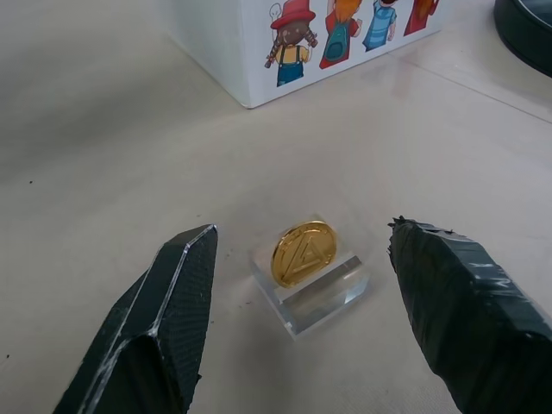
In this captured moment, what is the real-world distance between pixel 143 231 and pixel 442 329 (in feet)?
0.372

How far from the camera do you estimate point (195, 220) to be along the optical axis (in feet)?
0.467

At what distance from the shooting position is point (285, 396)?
9.8cm

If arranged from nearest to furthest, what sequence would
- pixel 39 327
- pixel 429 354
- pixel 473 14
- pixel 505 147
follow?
pixel 429 354 → pixel 39 327 → pixel 505 147 → pixel 473 14

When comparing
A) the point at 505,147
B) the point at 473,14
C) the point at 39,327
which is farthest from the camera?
the point at 473,14

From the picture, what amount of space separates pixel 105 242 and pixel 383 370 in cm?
11.2

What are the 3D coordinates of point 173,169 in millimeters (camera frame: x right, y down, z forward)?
(-46, -18, 163)

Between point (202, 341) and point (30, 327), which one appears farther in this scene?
point (30, 327)

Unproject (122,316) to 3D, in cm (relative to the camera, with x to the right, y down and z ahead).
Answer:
(-2.7, 2.0, 6.2)

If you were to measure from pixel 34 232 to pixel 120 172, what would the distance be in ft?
0.143

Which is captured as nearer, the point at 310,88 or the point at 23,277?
the point at 23,277

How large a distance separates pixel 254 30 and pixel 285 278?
116 millimetres

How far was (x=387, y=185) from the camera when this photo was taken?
148 millimetres

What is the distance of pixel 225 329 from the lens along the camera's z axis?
0.365 feet

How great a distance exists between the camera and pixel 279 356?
105 millimetres

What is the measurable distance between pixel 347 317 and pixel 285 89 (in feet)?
0.424

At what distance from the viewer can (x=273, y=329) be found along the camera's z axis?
11.1 centimetres

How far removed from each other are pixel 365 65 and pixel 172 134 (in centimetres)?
12.5

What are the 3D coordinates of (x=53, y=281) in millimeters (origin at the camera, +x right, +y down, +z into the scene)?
(-82, 28, 128)

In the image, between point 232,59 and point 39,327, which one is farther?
point 232,59

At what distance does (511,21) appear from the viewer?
21.8cm

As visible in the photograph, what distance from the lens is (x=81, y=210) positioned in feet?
0.489

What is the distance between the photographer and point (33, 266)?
13.2 centimetres
